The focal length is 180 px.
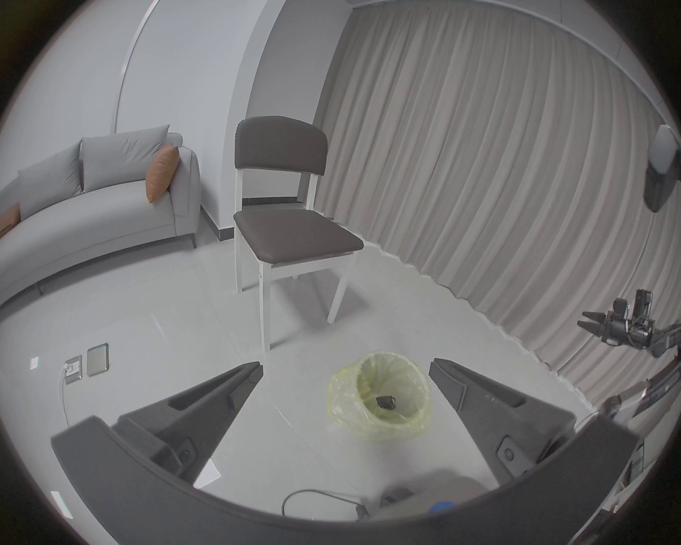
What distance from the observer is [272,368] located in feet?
2.024

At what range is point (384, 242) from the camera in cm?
176.6

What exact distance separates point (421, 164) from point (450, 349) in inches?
55.05

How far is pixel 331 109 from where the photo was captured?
1.668 m

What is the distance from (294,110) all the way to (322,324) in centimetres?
224.1

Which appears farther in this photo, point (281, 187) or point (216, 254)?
point (281, 187)

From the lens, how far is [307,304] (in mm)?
945

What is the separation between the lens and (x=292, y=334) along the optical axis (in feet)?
2.534

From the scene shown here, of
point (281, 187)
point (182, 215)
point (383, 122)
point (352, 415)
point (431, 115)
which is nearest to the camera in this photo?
point (352, 415)

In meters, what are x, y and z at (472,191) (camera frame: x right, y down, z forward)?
(1.020, -0.636, 1.160)

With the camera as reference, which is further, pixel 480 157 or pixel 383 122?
pixel 383 122

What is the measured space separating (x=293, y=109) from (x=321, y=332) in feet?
7.499

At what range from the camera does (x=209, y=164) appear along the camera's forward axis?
1.048 metres

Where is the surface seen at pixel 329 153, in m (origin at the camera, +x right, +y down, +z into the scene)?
(-0.123, -1.362, 1.857)

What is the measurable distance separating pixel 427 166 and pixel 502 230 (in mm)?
780

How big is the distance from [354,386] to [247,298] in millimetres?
685

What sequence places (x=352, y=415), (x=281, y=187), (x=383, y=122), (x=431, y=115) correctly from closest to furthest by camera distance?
(x=352, y=415) → (x=431, y=115) → (x=383, y=122) → (x=281, y=187)

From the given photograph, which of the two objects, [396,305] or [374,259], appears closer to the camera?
[396,305]

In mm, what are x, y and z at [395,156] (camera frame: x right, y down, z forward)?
(496, -1047, 1439)

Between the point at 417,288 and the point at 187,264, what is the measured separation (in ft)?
5.243

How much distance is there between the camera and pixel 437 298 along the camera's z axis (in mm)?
1329

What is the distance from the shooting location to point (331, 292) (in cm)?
107.3

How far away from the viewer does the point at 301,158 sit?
66.5cm
